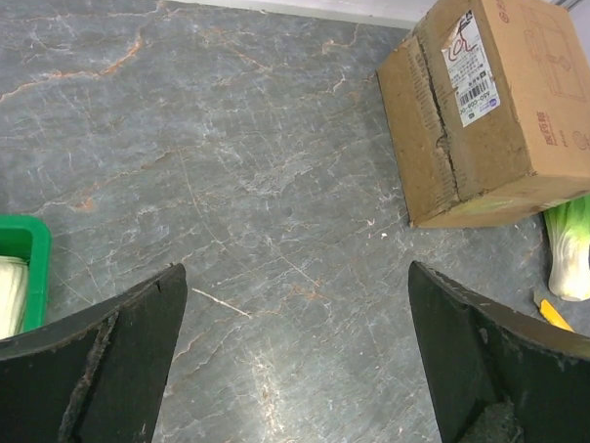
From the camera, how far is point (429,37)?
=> 49.2 centimetres
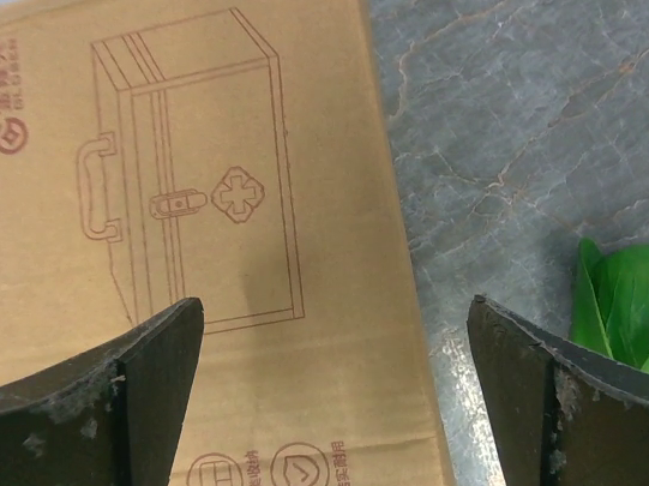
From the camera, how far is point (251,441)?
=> 17.4 centimetres
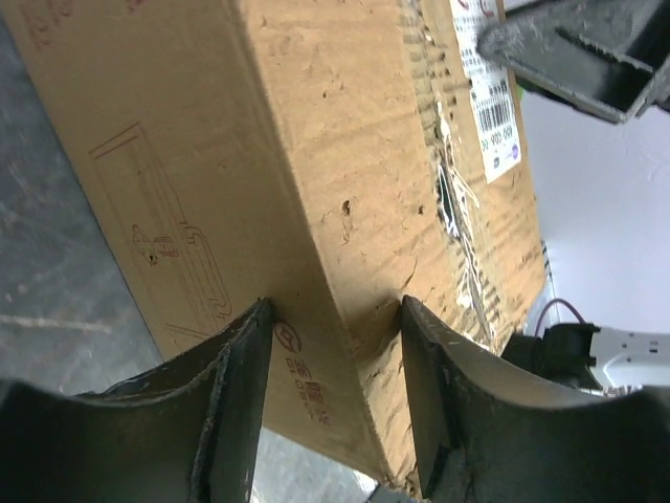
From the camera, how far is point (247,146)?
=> 11.6 centimetres
